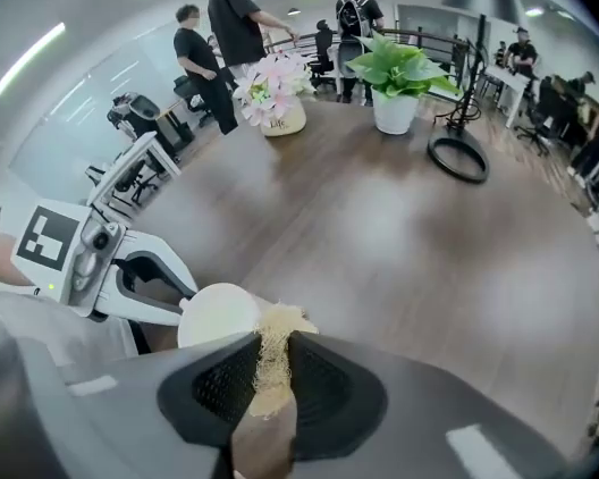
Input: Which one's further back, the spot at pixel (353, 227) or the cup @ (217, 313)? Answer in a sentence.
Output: Seen from the camera, of the spot at pixel (353, 227) and the cup @ (217, 313) the further one is the spot at pixel (353, 227).
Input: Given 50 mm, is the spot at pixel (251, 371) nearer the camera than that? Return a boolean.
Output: False
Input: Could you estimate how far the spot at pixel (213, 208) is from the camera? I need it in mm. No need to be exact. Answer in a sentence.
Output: The distance between the lens and the spot at pixel (213, 208) is 327 mm.
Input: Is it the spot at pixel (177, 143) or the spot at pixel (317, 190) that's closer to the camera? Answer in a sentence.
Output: The nearer to the camera, of the spot at pixel (177, 143) and the spot at pixel (317, 190), is the spot at pixel (317, 190).
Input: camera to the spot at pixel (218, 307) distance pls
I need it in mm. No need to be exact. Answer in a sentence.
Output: In camera coordinates, the spot at pixel (218, 307) has a depth of 122 mm.
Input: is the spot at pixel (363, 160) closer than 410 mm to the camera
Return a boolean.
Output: True
